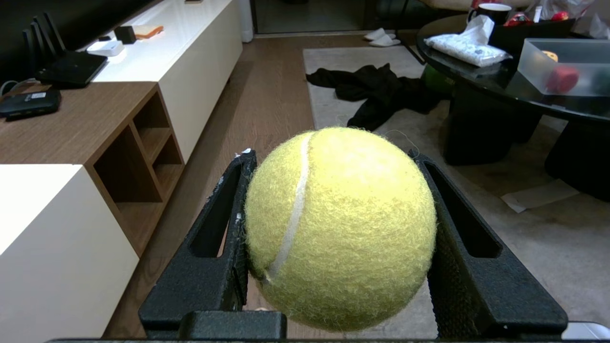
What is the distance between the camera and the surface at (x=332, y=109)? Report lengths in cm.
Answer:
152.5 centimeters.
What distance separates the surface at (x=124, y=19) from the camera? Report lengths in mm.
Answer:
1440 millimeters.
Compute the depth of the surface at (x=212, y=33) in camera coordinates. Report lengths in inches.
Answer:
51.2 inches.
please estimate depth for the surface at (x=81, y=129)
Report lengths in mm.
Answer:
659 millimeters.
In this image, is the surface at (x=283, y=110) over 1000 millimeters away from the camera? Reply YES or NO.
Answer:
YES.
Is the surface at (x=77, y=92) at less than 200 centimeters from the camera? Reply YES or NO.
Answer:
YES.
